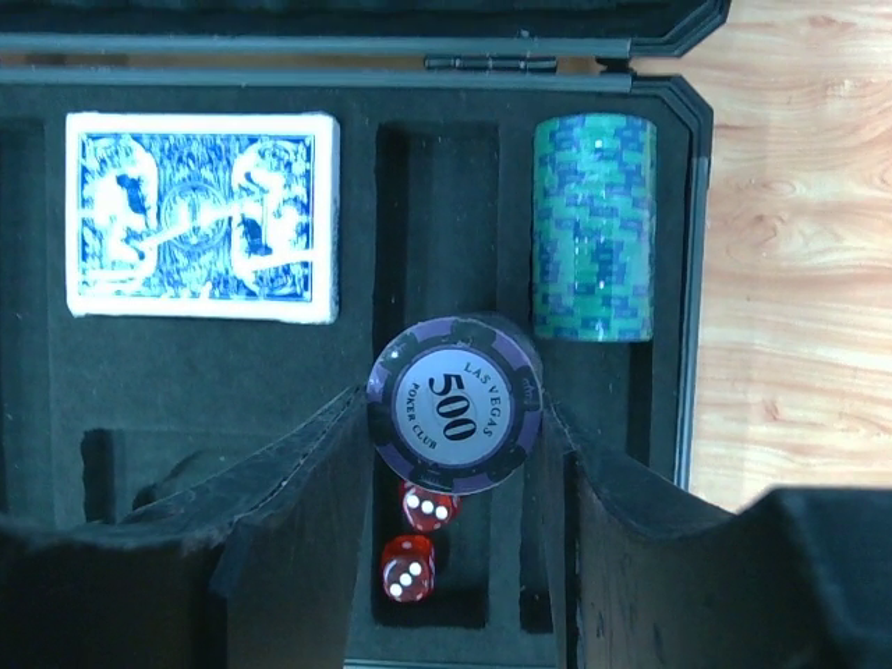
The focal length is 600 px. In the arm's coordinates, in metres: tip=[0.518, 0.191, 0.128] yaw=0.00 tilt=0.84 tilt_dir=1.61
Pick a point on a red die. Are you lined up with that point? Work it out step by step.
Red die: pixel (409, 554)
Where the gripper would land if it went straight down: (455, 402)
Offset right in the picture: about -0.022 m
Offset up in the picture: about -0.064 m
Picture right, in the arm's axes = (cos(yaw), sin(yaw)) = (cos(0.00), sin(0.00)) = (1.000, 0.000)
Picture up, in the arm's axes = (-sin(yaw), cos(yaw)) = (0.000, 1.000)
Move = offset right * picture right + offset up * picture up = -0.022 * (1.000, 0.000) + (-0.064) * (0.000, 1.000) = (-0.022, -0.064) m
New position = tip + move = (0.518, 0.191) + (-0.022, -0.064) = (0.496, 0.127) m
Length of the move = sqrt((-0.022)^2 + (-0.064)^2) = 0.068 m
Lined up (within 0.02 m)? 0.068 >= 0.02, so no
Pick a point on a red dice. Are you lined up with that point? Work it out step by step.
Red dice: pixel (429, 508)
Where the gripper would land if it went straight down: (455, 402)
Offset right in the picture: about -0.014 m
Offset up in the picture: about -0.046 m
Picture right, in the arm's axes = (cos(yaw), sin(yaw)) = (cos(0.00), sin(0.00)) = (1.000, 0.000)
Picture up, in the arm's axes = (-sin(yaw), cos(yaw)) = (0.000, 1.000)
Move = offset right * picture right + offset up * picture up = -0.014 * (1.000, 0.000) + (-0.046) * (0.000, 1.000) = (-0.014, -0.046) m
New position = tip + move = (0.518, 0.191) + (-0.014, -0.046) = (0.504, 0.145) m
Length of the move = sqrt((-0.014)^2 + (-0.046)^2) = 0.048 m
Lined up (within 0.02 m)? 0.048 >= 0.02, so no
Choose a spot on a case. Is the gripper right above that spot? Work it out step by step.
Case: pixel (68, 417)
Where the gripper would land if it went straight down: (455, 402)
Offset right in the picture: about -0.140 m
Offset up in the picture: about -0.014 m
Picture right, in the arm's axes = (cos(yaw), sin(yaw)) = (cos(0.00), sin(0.00)) = (1.000, 0.000)
Picture up, in the arm's axes = (-sin(yaw), cos(yaw)) = (0.000, 1.000)
Move = offset right * picture right + offset up * picture up = -0.140 * (1.000, 0.000) + (-0.014) * (0.000, 1.000) = (-0.140, -0.014) m
New position = tip + move = (0.518, 0.191) + (-0.140, -0.014) = (0.378, 0.177) m
Length of the move = sqrt((-0.140)^2 + (-0.014)^2) = 0.141 m
Lined up (within 0.02 m)? 0.141 >= 0.02, so no
